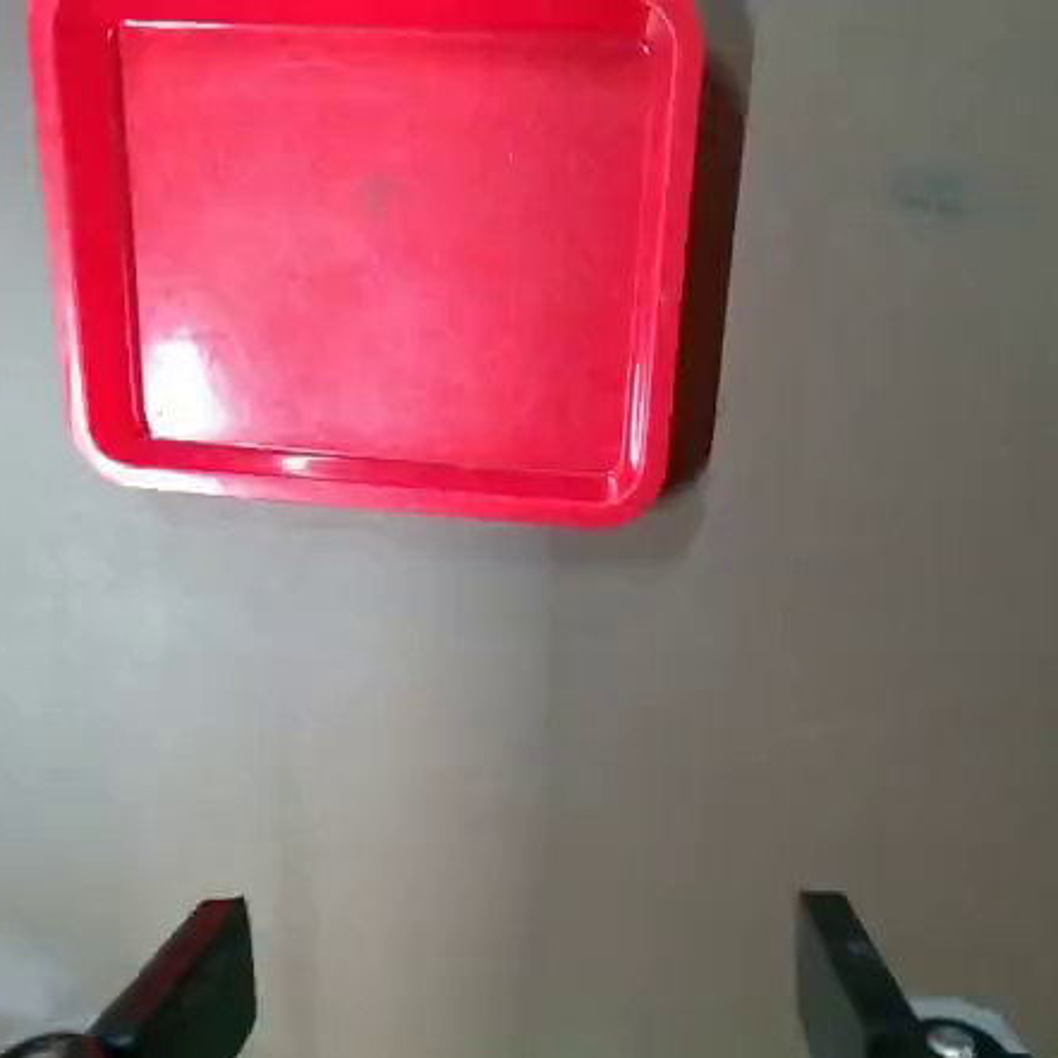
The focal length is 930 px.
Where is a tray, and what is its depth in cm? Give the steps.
Pixel: (391, 240)
Opposite edges: (56, 263), (728, 263)
Apparent span = 728 − 56 = 672 px
Real span ≈ 35.1 cm
Distance = focal length × real span ÷ apparent span = 930 × 35.1 ÷ 672 = 48.6 cm
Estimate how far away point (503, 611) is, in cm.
54.0
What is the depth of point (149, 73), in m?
0.477
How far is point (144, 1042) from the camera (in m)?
0.106
